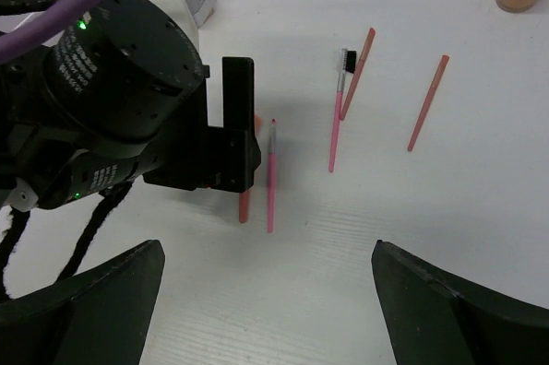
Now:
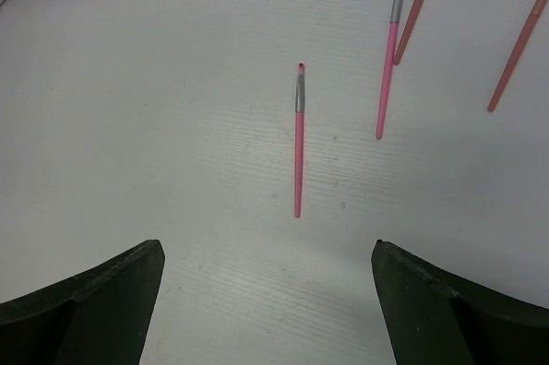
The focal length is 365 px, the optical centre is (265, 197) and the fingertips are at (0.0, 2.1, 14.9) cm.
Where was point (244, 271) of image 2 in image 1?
[226, 279]
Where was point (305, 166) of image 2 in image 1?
[275, 194]
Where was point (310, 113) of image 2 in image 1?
[279, 154]
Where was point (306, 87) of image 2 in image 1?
[277, 135]
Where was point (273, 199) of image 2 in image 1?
[250, 219]
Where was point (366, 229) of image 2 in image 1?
[324, 240]
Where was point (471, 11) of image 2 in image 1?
[391, 85]
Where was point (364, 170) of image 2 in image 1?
[321, 196]
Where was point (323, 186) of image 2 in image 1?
[289, 209]
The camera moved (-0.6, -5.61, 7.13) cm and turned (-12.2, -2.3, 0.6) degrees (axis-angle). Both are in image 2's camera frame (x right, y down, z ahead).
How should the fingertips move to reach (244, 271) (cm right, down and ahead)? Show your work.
In image 1: (226, 279)
Lens distortion: small
Corrected for the turn = (226, 279) rotated by (12.2, 2.3, -0.6) degrees = (242, 200)
Shift in y = 200 - 271 = -71 px
Pixels from centre = 200 - 197 = 3 px
Depth = (focal length × move down - pixels from centre × move ahead) / shift = (365 × (-5.61) - 3 × 7.13) / (-71) = (-2047.65 - 21.39) / (-71) = -2069.04 / (-71) = 29.1 cm
Right of the camera = (x - centre x) × depth / focal length = (244 - 265) × 29.1 / 365 = -1.7 cm
Down from the camera = (y - centre y) × depth / focal length = (271 - 197) × 29.1 / 365 = 5.9 cm
Offset = (right, down, depth) - fingertips = (-1.7, 5.9, 29.1) - (0.0, 2.1, 14.9) = (-1.7, 3.8, 14.2) cm
Would the fingertips close on that exact spot? no
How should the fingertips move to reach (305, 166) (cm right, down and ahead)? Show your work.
In image 1: (275, 194)
Lens distortion: small
Corrected for the turn = (275, 194) rotated by (12.2, 2.3, -0.6) degrees = (290, 115)
Shift in y = 115 - 166 = -51 px
Pixels from centre = 115 - 197 = -82 px
Depth = (focal length × move down - pixels from centre × move ahead) / shift = (365 × (-5.61) - (-82) × 7.13) / (-51) = (-2047.65 - (-584.66)) / (-51) = -1462.99 / (-51) = 28.7 cm
Right of the camera = (x - centre x) × depth / focal length = (305 - 265) × 28.7 / 365 = 3.1 cm
Down from the camera = (y - centre y) × depth / focal length = (166 - 197) × 28.7 / 365 = -2.4 cm
Offset = (right, down, depth) - fingertips = (3.1, -2.4, 28.7) - (0.0, 2.1, 14.9) = (3.1, -4.5, 13.8) cm
Would the fingertips close on that exact spot? no
